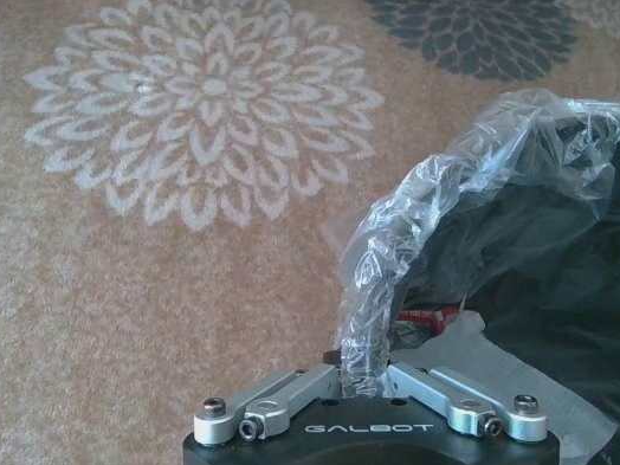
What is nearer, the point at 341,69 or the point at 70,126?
the point at 70,126

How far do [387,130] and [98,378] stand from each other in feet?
1.466

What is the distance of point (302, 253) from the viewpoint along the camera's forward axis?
515 mm

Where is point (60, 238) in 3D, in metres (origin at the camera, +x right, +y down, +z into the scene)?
(-0.260, 0.007, 0.495)

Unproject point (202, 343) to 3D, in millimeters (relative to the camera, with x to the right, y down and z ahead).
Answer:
(-104, 108, 453)

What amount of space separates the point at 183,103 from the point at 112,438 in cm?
40.3

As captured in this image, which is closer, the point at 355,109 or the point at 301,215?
the point at 301,215

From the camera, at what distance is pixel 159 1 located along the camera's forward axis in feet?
2.334

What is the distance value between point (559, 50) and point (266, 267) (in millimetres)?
625

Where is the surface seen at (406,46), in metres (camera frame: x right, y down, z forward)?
(0.149, -0.285, 0.720)

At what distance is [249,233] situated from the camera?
0.522m

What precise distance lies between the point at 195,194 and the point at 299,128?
0.540 feet

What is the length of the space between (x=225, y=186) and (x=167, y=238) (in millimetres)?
92

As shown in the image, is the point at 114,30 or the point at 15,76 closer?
the point at 15,76

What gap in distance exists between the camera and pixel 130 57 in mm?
645

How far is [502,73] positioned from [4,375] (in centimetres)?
74.0

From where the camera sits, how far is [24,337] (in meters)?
0.439

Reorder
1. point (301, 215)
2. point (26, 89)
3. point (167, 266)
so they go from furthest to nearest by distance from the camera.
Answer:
point (26, 89), point (301, 215), point (167, 266)

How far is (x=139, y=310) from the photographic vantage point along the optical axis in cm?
46.3

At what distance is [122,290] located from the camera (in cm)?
47.3

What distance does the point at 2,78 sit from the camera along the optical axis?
60.0 centimetres

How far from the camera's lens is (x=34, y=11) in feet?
2.198

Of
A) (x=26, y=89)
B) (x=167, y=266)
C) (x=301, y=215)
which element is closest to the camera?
(x=167, y=266)
